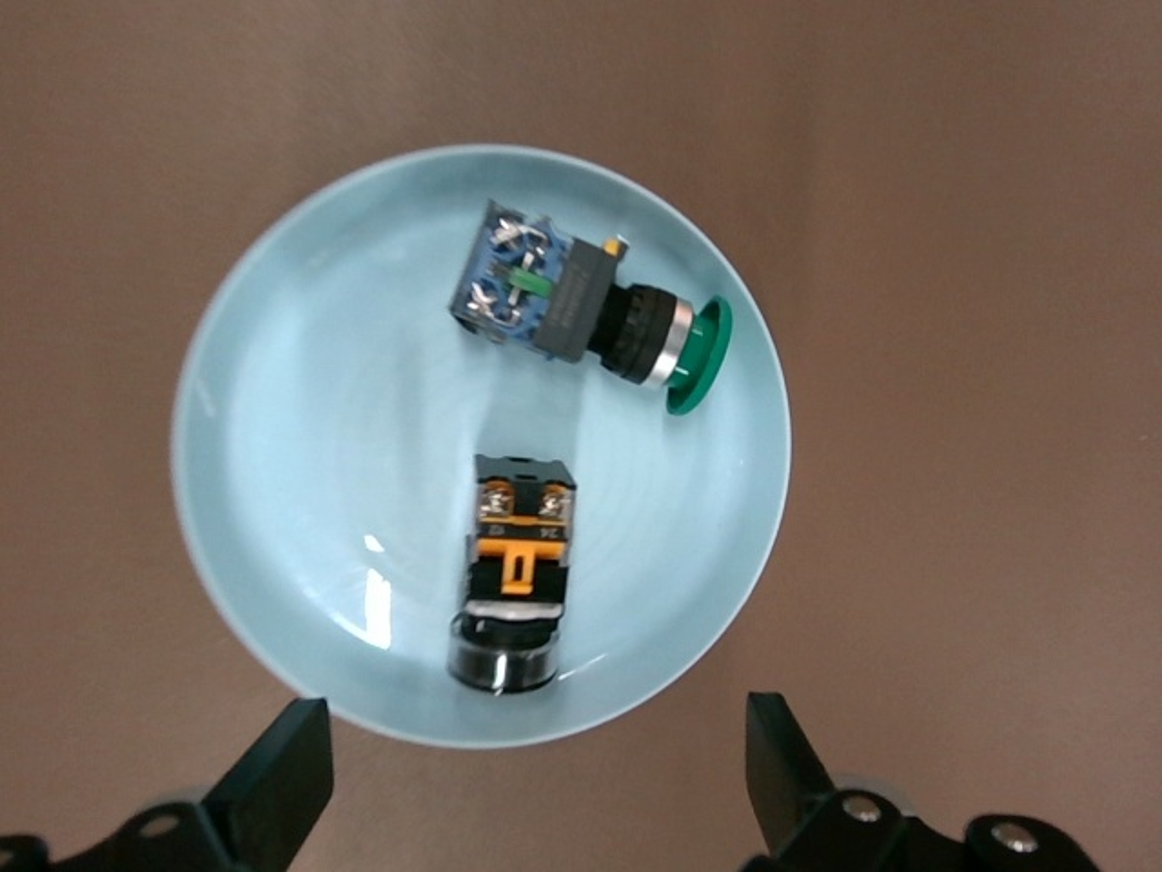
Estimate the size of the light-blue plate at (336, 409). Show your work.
Physical size ≈ 18.3 cm
Edge pixels: (173, 446), (788, 446)
Size in pixels = 788 - 173 = 615 px
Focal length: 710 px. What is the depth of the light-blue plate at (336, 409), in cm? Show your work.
Distance = focal length * physical size / size in pixels = 710 * 18.3 / 615 = 21.1 cm
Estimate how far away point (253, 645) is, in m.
0.207
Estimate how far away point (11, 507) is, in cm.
20.9
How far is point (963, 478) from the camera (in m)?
0.263
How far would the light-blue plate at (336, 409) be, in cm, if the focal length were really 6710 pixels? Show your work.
Distance = focal length * physical size / size in pixels = 6710 * 18.3 / 615 = 199.7 cm
